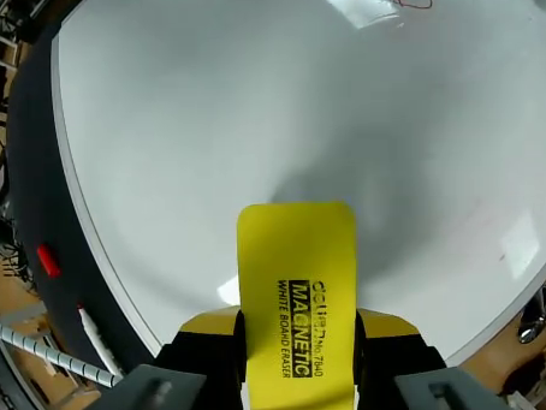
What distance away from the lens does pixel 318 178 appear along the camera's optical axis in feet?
0.49

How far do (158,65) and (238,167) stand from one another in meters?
0.12

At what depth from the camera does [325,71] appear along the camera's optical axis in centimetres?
14.8

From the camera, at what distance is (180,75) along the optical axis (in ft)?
0.54

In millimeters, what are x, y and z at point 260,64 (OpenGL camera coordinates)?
(-11, 96, -154)

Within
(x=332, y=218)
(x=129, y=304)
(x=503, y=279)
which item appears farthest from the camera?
(x=129, y=304)

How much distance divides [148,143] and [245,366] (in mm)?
158

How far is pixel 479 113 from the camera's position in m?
0.13

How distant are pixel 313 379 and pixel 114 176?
0.19 m

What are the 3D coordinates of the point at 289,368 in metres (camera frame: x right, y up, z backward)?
(0.005, -0.064, -0.084)

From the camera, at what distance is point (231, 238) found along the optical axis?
0.16m

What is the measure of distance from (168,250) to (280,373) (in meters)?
0.12

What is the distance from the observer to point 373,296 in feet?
0.48

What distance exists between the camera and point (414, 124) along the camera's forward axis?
0.14m

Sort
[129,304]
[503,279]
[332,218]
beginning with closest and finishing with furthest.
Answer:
1. [332,218]
2. [503,279]
3. [129,304]

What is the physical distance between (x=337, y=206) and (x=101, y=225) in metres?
0.19

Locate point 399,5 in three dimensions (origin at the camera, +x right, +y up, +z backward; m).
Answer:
(0.096, 0.161, -0.137)

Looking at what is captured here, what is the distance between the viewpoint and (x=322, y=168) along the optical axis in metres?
0.15

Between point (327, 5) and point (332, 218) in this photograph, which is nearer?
point (332, 218)

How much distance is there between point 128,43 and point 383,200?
0.838 ft

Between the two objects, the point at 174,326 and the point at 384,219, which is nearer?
the point at 384,219

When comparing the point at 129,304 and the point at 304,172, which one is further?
the point at 129,304

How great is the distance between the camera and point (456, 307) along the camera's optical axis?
0.446 ft
